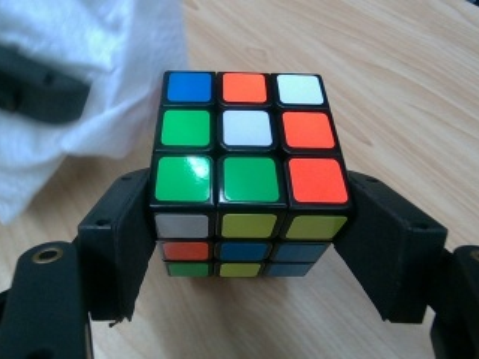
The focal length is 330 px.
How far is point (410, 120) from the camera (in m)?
0.199
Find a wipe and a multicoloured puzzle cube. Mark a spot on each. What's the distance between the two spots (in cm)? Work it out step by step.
Wipe: pixel (113, 41), depth ≈ 10.1 cm
Multicoloured puzzle cube: pixel (250, 201), depth ≈ 7.4 cm
Gap in the image plane ≈ 6.2 cm
Depth gap = 10.1 - 7.4 = 2.7 cm
Distance = √(gap in the image plane² + depth gap²) = √(6.2² + 2.7²) = 6.8 cm
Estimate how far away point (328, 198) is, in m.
0.075
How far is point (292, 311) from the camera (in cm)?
13.8
